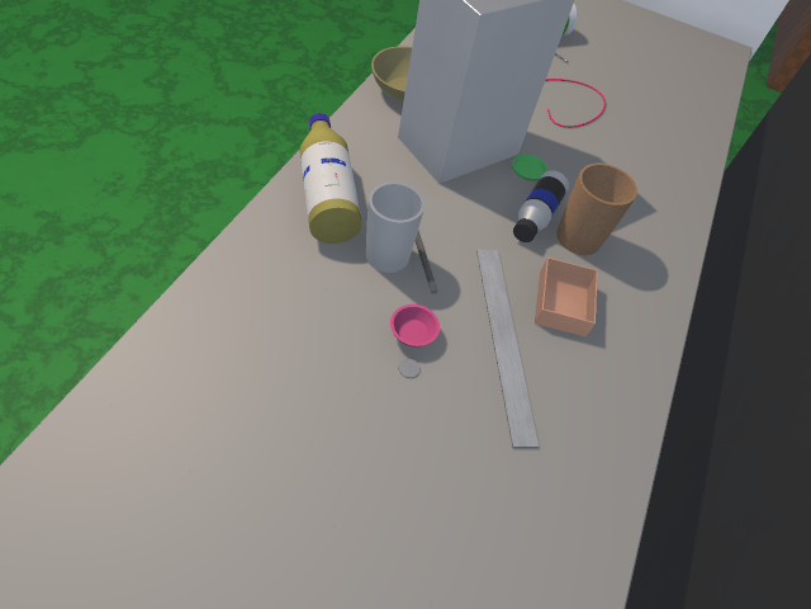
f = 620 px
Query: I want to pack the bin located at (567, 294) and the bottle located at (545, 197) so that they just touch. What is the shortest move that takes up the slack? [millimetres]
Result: 39
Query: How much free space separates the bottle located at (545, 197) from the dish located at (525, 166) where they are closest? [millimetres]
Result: 13
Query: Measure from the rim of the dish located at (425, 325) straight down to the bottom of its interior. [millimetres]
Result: 14
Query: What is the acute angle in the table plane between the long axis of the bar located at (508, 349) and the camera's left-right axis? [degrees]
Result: 86
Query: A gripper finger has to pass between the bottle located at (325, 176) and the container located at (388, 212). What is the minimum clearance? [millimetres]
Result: 10
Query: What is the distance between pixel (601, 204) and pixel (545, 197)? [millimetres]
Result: 94
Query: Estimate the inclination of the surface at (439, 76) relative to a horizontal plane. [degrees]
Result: 90
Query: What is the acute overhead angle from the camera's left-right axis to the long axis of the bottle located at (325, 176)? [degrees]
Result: 80
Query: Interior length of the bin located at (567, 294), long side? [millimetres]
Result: 82
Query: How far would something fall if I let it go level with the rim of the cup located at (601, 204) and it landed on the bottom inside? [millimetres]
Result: 95
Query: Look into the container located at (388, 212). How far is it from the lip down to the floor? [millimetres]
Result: 93
